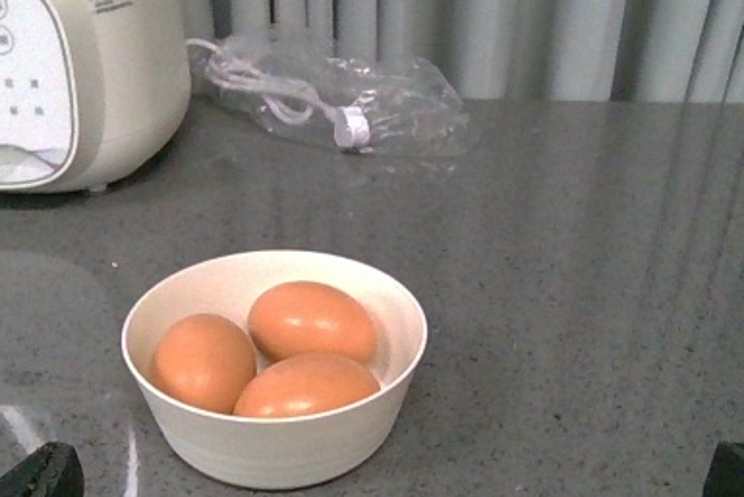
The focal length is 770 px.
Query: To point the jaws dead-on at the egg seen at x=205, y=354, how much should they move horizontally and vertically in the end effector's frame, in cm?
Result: Left 5.1 cm, then down 9.7 cm
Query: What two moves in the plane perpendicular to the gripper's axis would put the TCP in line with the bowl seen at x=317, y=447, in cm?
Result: Left 0.8 cm, then down 11.2 cm
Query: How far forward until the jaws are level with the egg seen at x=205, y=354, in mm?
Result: 165 mm
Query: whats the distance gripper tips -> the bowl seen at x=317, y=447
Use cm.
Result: 17.2 cm
